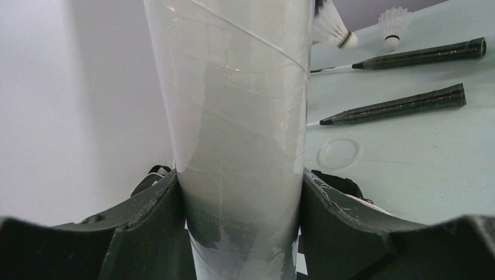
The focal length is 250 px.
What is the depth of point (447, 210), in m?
0.266
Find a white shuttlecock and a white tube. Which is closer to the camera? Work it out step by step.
White shuttlecock: at (394, 20), depth ~ 49.8 cm
White tube: at (232, 44), depth ~ 7.3 cm
Comparison: 7.3 < 49.8
Closer: white tube
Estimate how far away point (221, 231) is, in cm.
10.4
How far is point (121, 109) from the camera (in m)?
0.672
